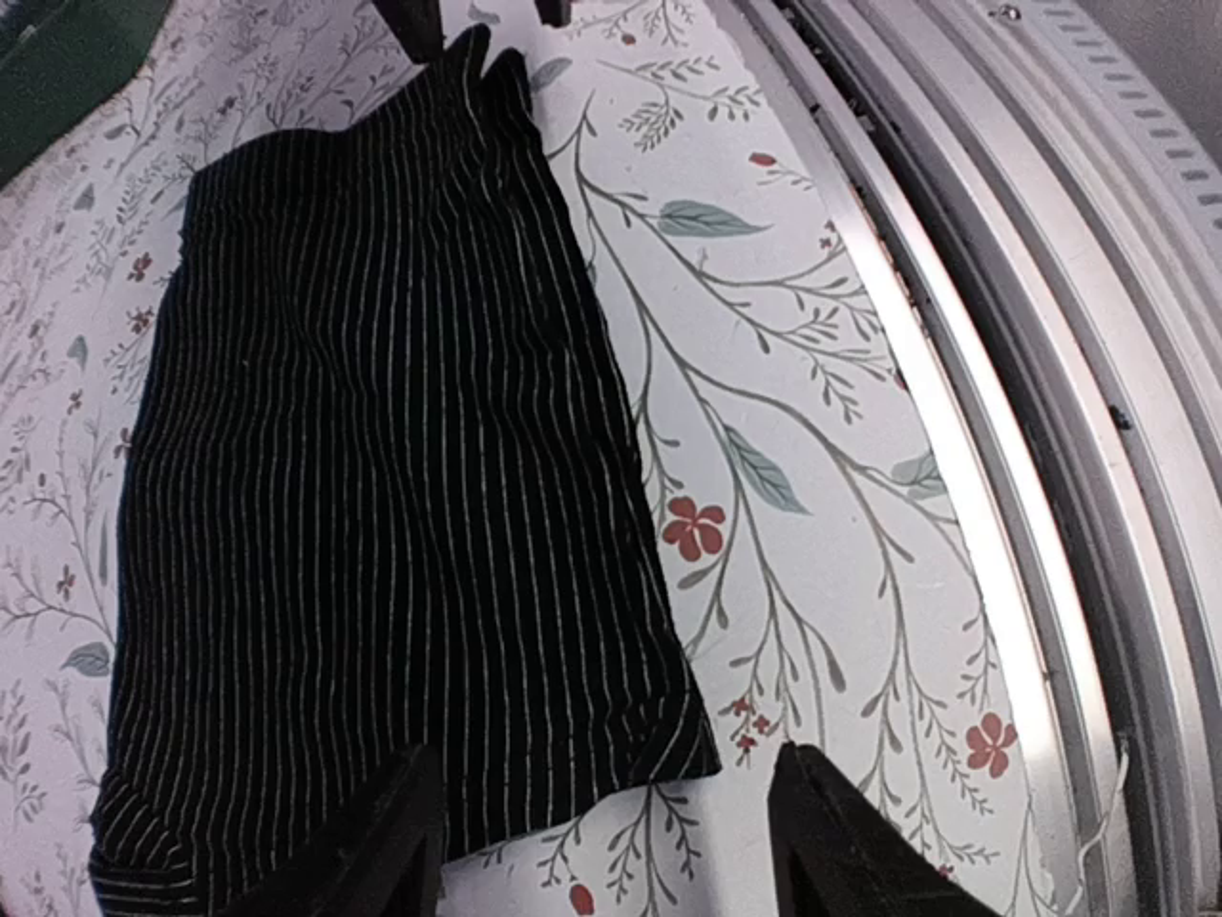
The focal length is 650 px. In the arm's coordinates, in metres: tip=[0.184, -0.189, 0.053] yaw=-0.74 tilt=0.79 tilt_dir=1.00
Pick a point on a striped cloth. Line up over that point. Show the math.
Striped cloth: pixel (388, 549)
Spot straight below the gripper: (645, 743)
Offset right in the picture ≈ -0.067 m
Offset up in the picture ≈ 0.047 m
Picture right, in the arm's axes = (cos(yaw), sin(yaw)) = (cos(-0.74), sin(-0.74)) = (0.738, -0.674)
Picture up, in the arm's axes = (-sin(yaw), cos(yaw)) = (0.674, 0.738)
Move = offset right × picture right + offset up × picture up = -0.067 × (0.738, -0.674) + 0.047 × (0.674, 0.738) = (-0.018, 0.080) m
New position = tip + move = (0.184, -0.189) + (-0.018, 0.080) = (0.166, -0.109) m
Length of the move = √((-0.018)² + 0.080²) = 0.082 m
Lined up before moving (within 0.02 m)? 0.082 ≥ 0.02, so no
